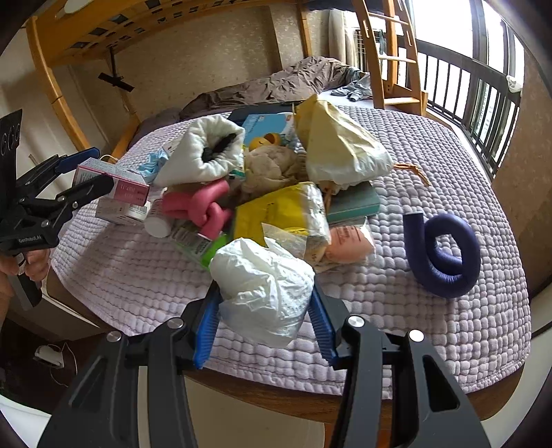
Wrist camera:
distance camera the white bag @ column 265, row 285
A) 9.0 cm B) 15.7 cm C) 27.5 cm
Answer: A
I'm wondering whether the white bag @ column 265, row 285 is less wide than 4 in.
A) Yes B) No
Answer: A
